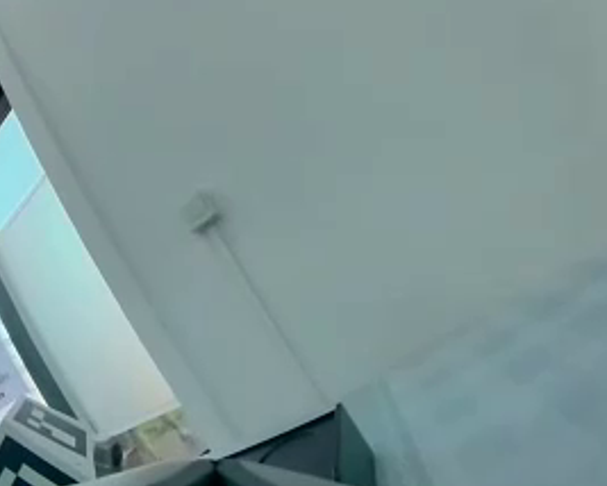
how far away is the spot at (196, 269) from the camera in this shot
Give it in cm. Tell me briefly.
87.4 centimeters or so.

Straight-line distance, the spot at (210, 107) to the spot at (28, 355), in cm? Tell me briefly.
Somewhere around 155.2 centimeters.

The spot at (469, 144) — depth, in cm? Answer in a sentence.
I'd estimate 78.0 centimeters.

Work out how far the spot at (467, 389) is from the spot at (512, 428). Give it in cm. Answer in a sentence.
I get 10.8 centimeters.

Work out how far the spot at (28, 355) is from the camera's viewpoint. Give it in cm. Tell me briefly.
Estimated at 133.5 centimeters.

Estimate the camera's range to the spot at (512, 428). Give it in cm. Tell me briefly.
About 28.9 centimeters from the camera.

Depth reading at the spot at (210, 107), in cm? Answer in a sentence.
I'd say 85.8 centimeters.

